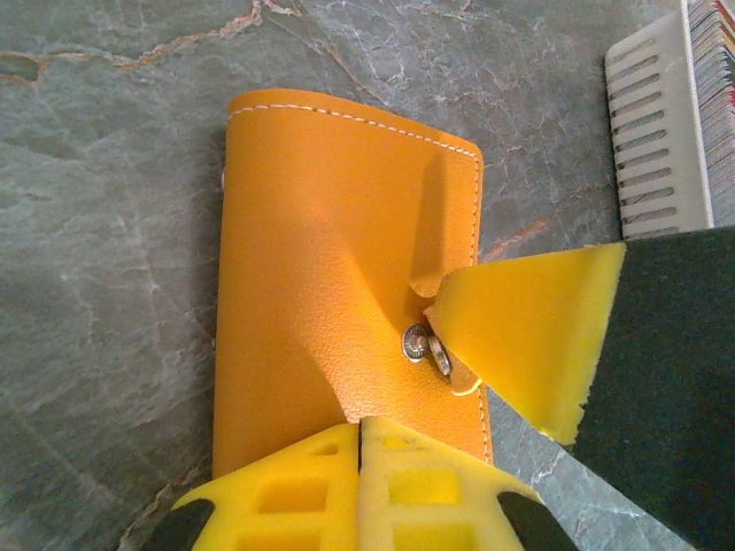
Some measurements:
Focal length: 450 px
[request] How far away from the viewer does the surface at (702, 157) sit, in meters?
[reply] 0.199 m
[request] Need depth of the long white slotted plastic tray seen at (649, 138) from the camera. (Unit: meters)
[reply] 0.222 m
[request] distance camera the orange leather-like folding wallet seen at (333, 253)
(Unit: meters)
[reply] 0.091 m
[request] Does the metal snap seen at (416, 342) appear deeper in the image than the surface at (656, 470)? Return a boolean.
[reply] true
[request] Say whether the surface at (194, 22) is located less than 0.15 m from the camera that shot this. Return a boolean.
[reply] true
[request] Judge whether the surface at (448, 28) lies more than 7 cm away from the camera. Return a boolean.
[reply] true
